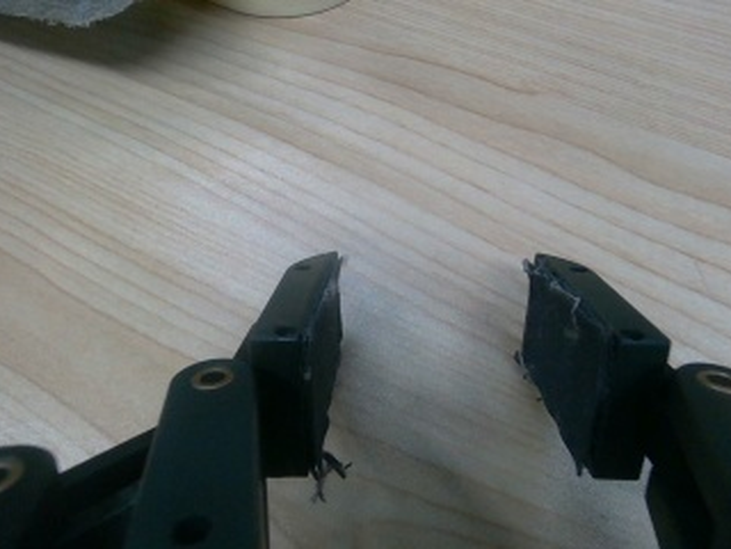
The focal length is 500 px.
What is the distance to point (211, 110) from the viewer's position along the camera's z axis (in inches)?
5.93

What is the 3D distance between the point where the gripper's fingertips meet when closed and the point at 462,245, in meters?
0.02

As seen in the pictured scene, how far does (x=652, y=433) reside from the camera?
6.7cm

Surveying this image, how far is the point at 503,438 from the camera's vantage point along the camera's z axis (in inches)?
3.94

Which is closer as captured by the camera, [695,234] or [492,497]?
[492,497]

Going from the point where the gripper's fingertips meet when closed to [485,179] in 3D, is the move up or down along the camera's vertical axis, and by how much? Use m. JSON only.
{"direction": "up", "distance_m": 0.032}

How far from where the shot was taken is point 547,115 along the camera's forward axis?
14.6 centimetres

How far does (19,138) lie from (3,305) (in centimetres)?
5.7

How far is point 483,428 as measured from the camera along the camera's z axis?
3.98 inches

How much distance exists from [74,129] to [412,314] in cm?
11.5

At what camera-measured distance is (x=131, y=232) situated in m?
0.13

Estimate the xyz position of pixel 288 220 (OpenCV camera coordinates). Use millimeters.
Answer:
(-20, -14, 129)

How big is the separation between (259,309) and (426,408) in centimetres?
4.5

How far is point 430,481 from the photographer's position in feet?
0.32

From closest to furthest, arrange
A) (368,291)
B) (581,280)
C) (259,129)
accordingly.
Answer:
1. (581,280)
2. (368,291)
3. (259,129)

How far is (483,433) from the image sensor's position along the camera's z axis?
10.1cm

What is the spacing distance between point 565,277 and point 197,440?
0.06 m

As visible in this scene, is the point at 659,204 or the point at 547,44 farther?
the point at 547,44

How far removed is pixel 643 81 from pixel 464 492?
13.7 cm

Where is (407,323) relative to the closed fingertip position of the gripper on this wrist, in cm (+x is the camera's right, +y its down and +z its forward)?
(-0.4, 0.5, 0.2)

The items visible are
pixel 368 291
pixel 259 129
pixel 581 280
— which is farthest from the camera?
pixel 259 129

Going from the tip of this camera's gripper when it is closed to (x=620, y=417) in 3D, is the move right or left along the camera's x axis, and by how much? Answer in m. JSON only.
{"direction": "right", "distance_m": 0.022}

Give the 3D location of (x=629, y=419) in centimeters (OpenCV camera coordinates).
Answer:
(3.7, 2.0, 6.8)

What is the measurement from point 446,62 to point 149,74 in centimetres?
9.5

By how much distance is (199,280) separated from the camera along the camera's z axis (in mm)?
121

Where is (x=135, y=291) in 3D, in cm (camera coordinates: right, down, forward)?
(-5.4, 0.4, 12.0)
